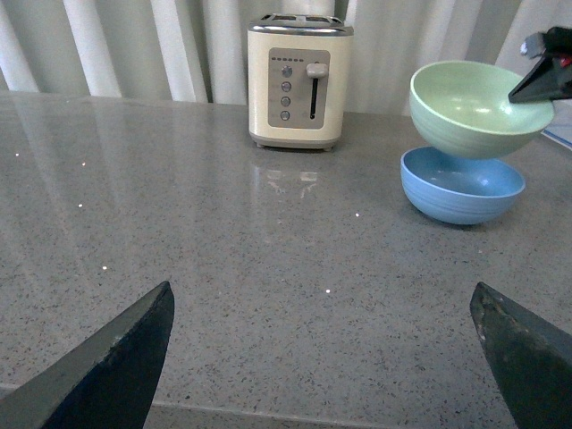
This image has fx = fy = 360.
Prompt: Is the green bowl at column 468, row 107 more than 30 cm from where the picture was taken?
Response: Yes.

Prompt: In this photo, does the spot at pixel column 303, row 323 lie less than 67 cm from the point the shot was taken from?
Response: Yes.

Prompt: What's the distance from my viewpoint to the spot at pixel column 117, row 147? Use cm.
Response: Roughly 57.7 cm.

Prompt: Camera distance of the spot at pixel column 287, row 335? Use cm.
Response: Roughly 27.4 cm.

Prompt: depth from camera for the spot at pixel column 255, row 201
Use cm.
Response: Roughly 44.6 cm.

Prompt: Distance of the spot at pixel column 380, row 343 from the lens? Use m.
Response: Roughly 0.271 m.

